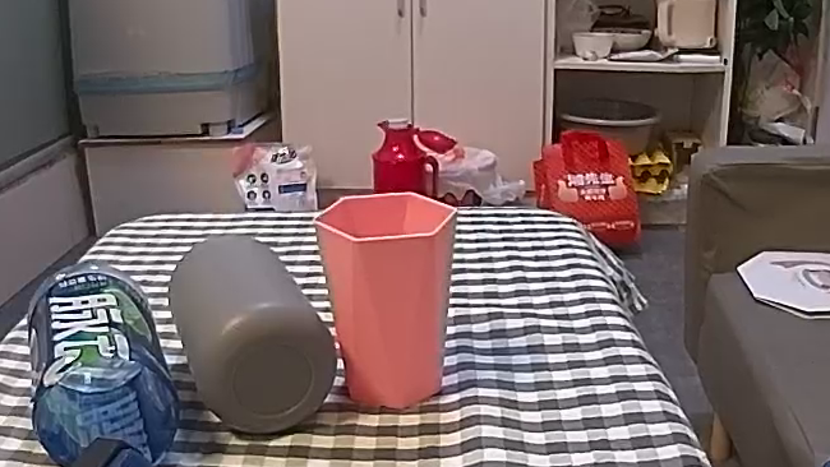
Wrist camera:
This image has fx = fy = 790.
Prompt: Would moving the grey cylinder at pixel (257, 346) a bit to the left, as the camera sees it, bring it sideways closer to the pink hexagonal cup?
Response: No.

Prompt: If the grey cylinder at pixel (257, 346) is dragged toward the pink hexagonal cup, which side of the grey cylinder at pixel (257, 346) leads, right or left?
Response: Right.

